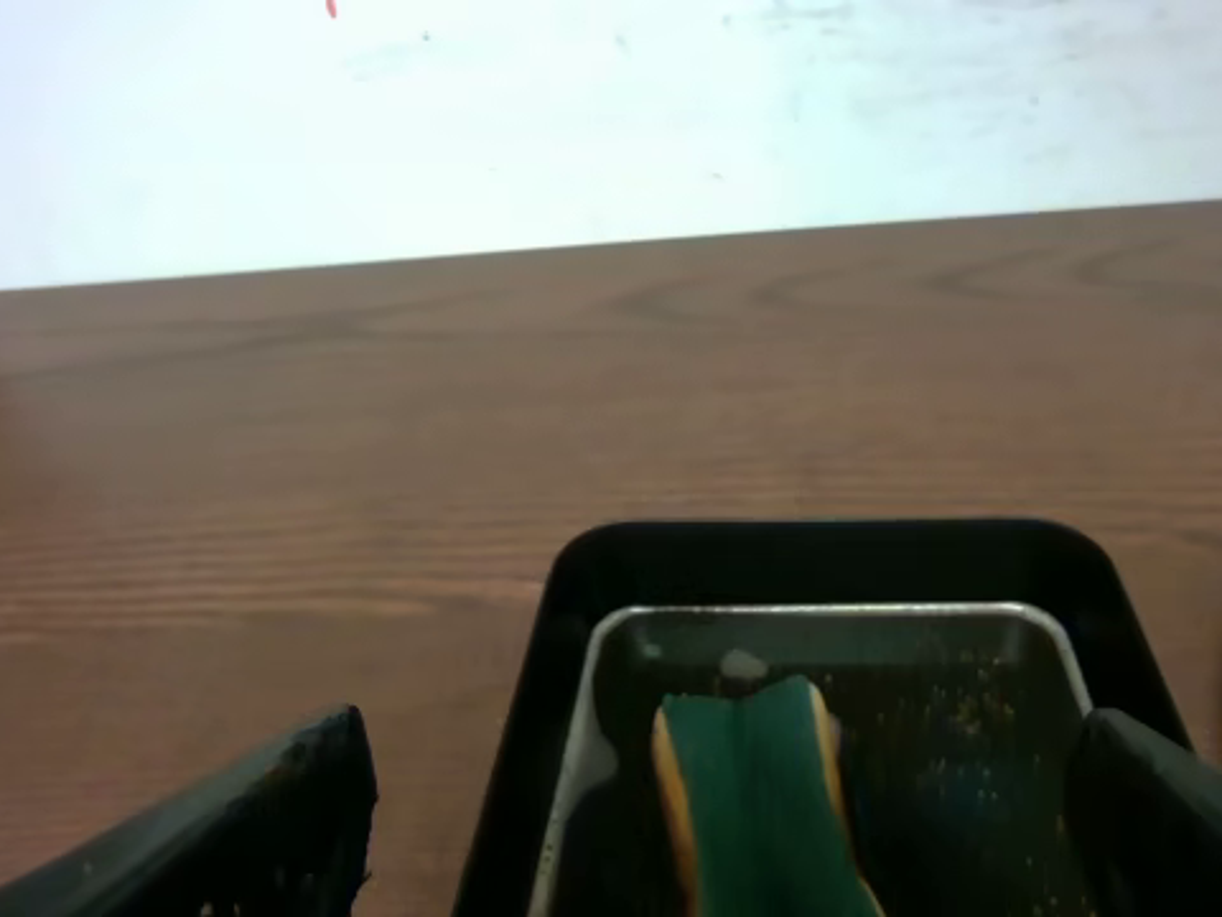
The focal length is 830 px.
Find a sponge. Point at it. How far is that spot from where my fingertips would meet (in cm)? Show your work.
Where the fingertips would meet: at (710, 753), depth ≈ 9.5 cm
Sponge: at (744, 752), depth ≈ 23.4 cm
Forward = object depth - fingertip depth = 23.4 - 9.5 = 13.9 cm
Right of the fingertips ≈ 0.8 cm
Down from the fingertips ≈ 4.9 cm
Distance = √(forward² + right² + down²) = √(13.9² + 0.8² + 4.9²) = 14.8 cm
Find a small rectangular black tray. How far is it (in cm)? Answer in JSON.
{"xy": [637, 564], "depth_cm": 30.2}
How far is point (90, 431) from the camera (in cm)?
44.6
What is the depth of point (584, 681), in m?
0.29
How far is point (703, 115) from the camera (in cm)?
54.0
